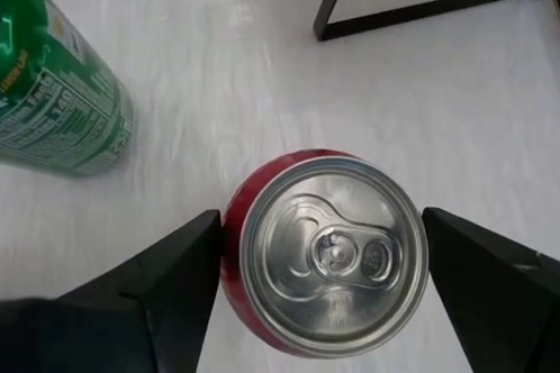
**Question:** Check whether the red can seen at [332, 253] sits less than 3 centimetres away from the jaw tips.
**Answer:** Yes.

